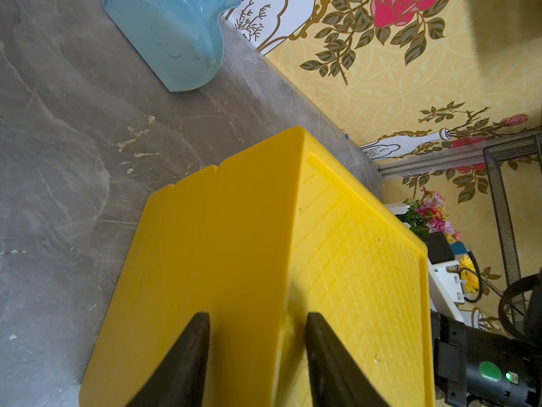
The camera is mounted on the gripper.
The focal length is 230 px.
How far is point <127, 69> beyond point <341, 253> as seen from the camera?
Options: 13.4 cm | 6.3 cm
13.4 cm
